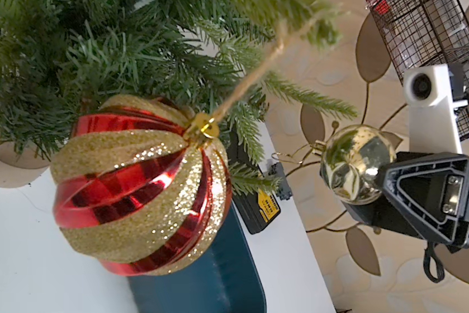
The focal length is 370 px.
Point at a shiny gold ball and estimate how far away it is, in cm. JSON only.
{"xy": [359, 149], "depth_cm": 28.3}
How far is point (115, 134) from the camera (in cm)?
14.8
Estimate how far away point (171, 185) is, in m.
0.148
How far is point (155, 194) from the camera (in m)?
0.146
